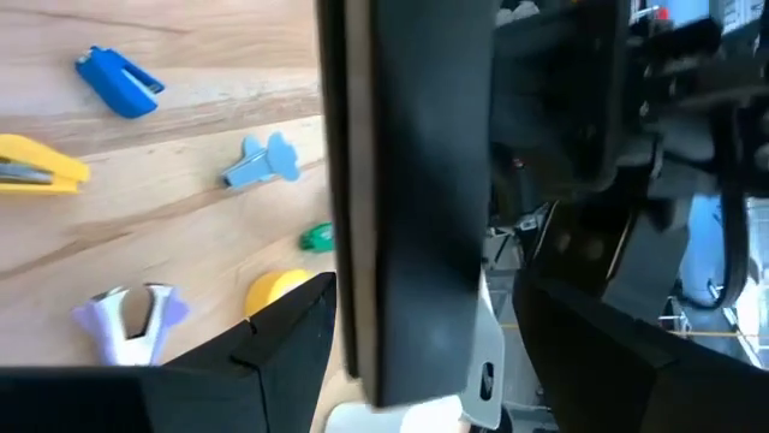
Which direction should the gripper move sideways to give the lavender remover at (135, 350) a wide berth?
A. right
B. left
A
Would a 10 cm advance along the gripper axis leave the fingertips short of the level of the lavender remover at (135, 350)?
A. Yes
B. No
B
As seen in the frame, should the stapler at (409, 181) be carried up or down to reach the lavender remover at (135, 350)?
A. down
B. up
A
